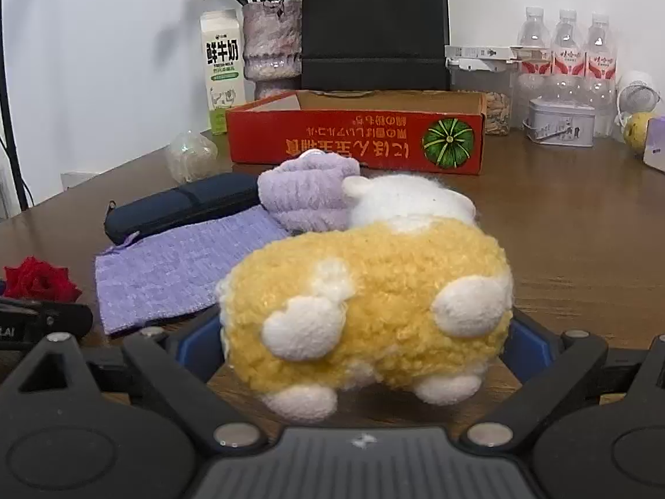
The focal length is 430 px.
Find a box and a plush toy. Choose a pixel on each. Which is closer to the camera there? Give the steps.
Box: at (433, 132), depth ≈ 47.5 cm
Plush toy: at (401, 299), depth ≈ 10.8 cm
Depths: 10.8 < 47.5
Closer to the camera: plush toy
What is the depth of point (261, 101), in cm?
62.7
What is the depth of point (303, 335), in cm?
9.8
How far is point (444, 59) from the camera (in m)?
0.66
